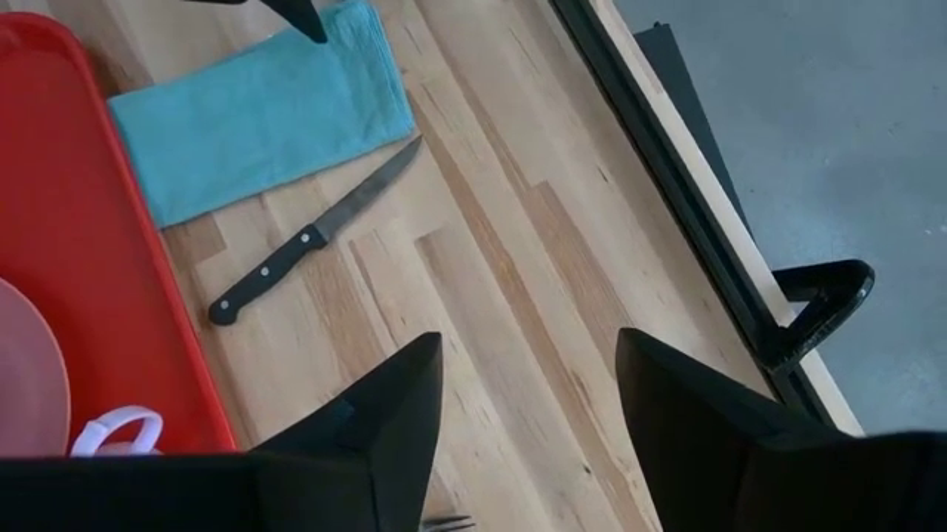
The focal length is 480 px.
Which way and how far, horizontally and vertically, to line the fingers up with the teal cloth seen at (298, 104)?
[a] right: 0.158 m and down: 0.044 m
[b] right: 0.158 m and up: 0.044 m
[c] left: 0.158 m and up: 0.044 m
[d] left: 0.158 m and down: 0.044 m
Answer: c
Quick check: fingertips to the teal cloth seen at (298, 104), along the approach axis, how far?
[a] 0.307 m
[b] 0.154 m
Answer: a
Does the knife seen at (314, 237) lie left or right of the jaws?
[a] left
[b] right
Answer: a
